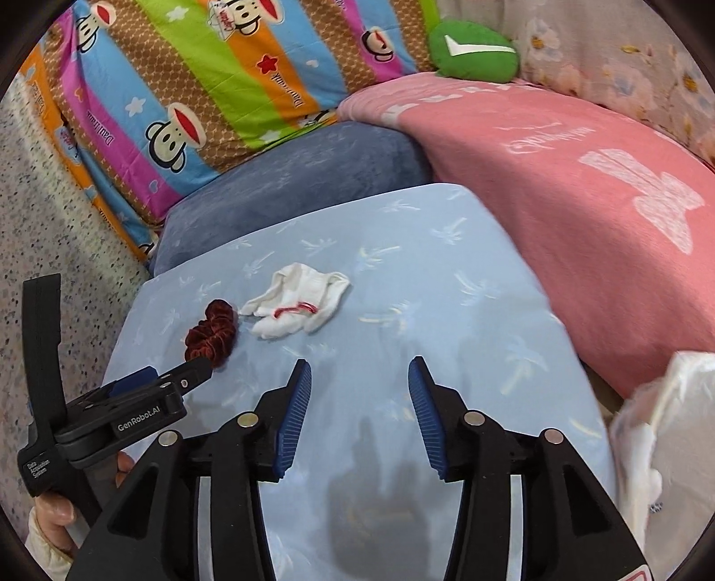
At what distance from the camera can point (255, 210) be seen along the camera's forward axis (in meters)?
0.54

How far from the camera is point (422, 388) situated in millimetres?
100

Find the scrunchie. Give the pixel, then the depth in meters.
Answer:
(212, 331), 0.284 meters

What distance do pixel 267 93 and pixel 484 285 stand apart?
2.739 feet

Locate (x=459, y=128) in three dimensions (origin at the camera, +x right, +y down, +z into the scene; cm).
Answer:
(18.4, -31.9, 41.5)

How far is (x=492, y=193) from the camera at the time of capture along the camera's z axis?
40.6cm

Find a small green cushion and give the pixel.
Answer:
(473, 51)

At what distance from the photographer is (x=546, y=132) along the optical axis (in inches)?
13.49

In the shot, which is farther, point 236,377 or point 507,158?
point 507,158

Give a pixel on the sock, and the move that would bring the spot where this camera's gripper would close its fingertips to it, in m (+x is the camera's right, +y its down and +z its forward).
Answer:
(299, 306), offset (-0.059, -0.031, 0.132)

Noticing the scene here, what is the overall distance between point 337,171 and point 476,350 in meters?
0.51

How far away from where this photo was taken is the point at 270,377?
0.24m

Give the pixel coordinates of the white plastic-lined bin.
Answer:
(661, 429)

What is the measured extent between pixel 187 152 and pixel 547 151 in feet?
2.99

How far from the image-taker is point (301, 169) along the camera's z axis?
59.8 centimetres

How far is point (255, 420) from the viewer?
0.249ft

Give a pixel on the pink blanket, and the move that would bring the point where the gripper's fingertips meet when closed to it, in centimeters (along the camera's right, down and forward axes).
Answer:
(580, 188), offset (27.4, -17.7, 11.2)

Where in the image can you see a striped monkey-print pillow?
[201,81]

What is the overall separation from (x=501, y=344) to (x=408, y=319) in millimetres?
86

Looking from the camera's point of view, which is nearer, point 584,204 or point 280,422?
point 280,422

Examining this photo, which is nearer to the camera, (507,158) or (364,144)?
(507,158)

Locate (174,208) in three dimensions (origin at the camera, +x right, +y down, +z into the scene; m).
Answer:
(-0.605, -0.301, 0.722)

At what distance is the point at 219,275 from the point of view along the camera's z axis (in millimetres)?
378
